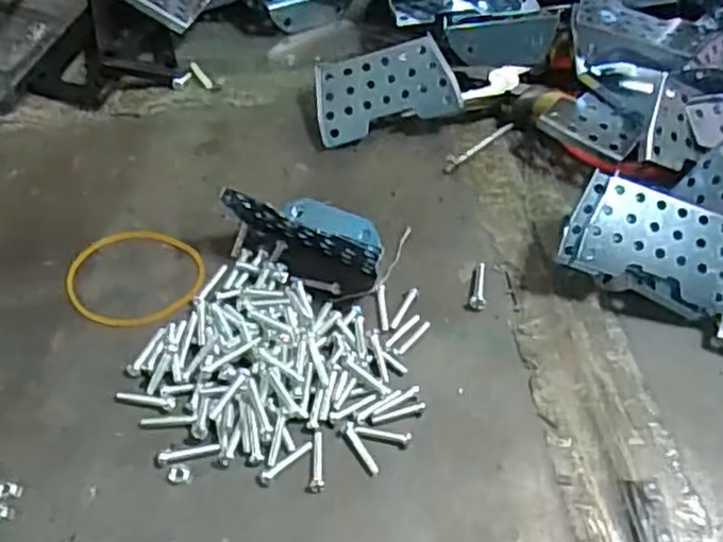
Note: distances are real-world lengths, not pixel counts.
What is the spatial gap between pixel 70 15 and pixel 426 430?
0.989 ft

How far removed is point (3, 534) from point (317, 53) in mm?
289

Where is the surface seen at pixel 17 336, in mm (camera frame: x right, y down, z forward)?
(-142, 27, 302)

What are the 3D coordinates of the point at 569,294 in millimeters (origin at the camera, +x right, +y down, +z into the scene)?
(95, 11, 331)

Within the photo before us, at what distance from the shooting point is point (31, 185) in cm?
34.5

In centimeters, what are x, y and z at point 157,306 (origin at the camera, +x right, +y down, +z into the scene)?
(-8.8, 1.5, 31.4)

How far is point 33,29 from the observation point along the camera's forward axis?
39.6 cm

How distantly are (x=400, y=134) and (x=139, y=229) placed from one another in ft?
0.461

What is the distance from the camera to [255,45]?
1.375 feet

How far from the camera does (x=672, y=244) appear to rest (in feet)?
1.038

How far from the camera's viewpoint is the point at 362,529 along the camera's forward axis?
0.266 m

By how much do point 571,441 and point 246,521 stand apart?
5.13 inches

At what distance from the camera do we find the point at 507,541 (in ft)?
0.872

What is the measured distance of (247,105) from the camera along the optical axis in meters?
0.388

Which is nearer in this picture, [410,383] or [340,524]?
[340,524]

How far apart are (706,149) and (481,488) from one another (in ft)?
0.649

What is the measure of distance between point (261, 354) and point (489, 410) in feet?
0.313

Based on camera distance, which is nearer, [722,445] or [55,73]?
[722,445]

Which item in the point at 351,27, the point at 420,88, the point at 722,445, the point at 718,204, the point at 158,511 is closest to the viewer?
the point at 158,511

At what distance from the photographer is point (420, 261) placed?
335mm

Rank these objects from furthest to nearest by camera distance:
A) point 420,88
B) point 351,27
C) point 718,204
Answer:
point 351,27 → point 420,88 → point 718,204

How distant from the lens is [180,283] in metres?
0.323

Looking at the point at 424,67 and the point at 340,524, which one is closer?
the point at 340,524
